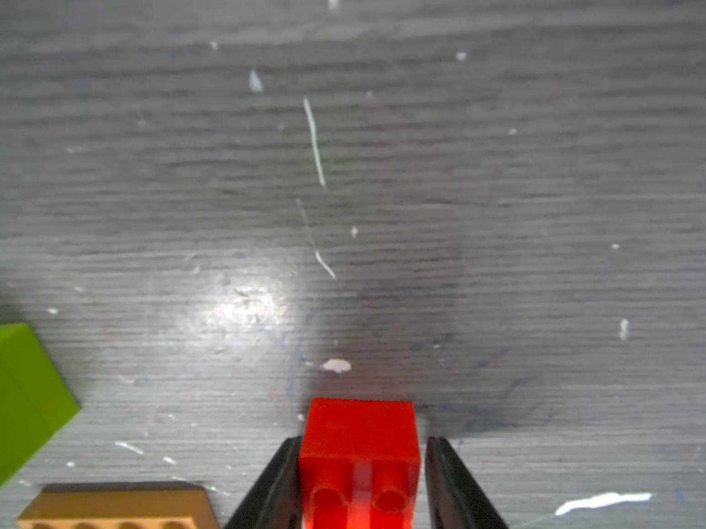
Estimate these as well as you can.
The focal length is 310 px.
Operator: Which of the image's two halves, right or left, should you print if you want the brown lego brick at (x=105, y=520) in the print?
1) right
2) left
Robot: 2
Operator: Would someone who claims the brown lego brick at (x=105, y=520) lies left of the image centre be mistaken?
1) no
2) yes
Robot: 1
